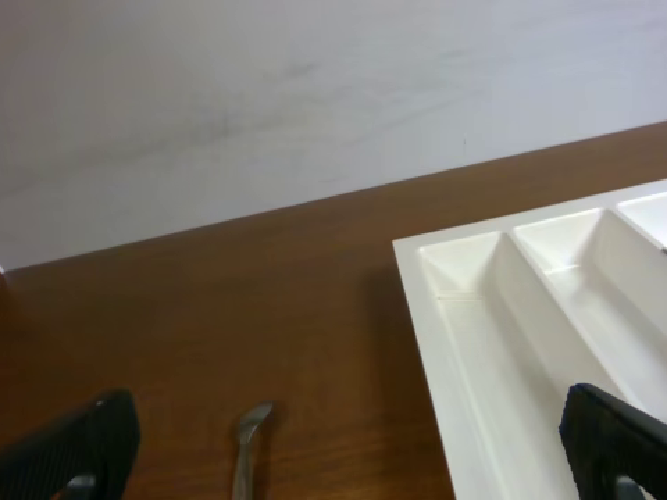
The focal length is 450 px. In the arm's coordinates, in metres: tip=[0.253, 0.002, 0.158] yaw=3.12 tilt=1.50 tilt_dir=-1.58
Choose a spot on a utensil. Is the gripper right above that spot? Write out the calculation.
Utensil: at (254, 417)
Going straight down, the gripper lands: below the picture
Offset right in the picture ~ -0.107 m
Offset up in the picture ~ 0.150 m
Picture right, in the arm's axes = (cos(yaw), sin(yaw)) = (cos(3.12), sin(3.12)) = (-1.000, 0.022)
Picture up, in the arm's axes = (-sin(yaw), cos(yaw)) = (-0.022, -1.000)
Move = offset right * picture right + offset up * picture up = -0.107 * (-1.000, 0.022) + 0.150 * (-0.022, -1.000) = (0.104, -0.152) m
New position = tip + move = (0.253, 0.002) + (0.104, -0.152) = (0.357, -0.150) m
Length of the move = sqrt(0.104**2 + (-0.152)**2) = 0.184 m
Lined up (within 0.02 m)? 0.184 >= 0.02, so no
